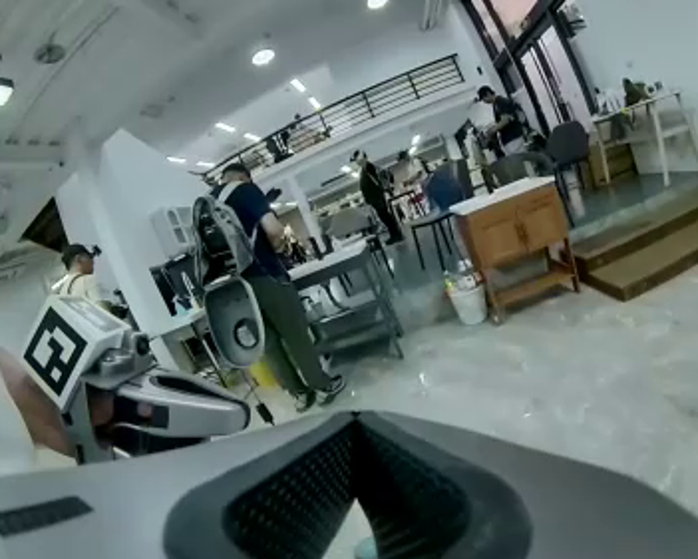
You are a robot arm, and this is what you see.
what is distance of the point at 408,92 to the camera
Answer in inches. 236.5 in.
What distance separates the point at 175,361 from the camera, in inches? 98.5 in.
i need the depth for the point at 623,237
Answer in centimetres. 152.1 cm.
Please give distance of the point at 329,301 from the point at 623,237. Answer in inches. 81.0 in.
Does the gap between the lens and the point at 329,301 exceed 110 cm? Yes.
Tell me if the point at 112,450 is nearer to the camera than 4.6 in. No.
